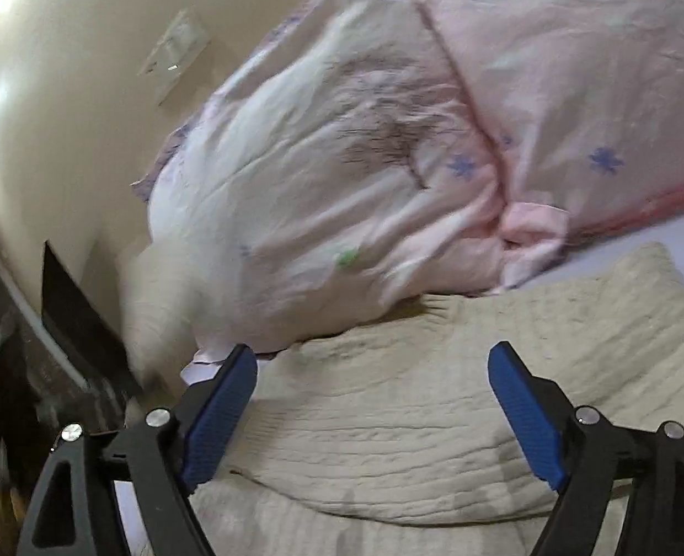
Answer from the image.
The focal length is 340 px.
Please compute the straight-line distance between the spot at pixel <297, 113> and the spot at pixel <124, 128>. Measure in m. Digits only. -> 0.502
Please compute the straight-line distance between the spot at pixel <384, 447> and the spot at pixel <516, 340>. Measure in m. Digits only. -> 0.117
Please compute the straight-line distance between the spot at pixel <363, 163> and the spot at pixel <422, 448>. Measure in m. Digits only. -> 0.227
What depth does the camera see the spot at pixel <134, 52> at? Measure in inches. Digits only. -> 16.9
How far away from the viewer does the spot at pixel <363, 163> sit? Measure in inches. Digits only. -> 11.0
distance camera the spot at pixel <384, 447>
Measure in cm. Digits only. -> 21.2
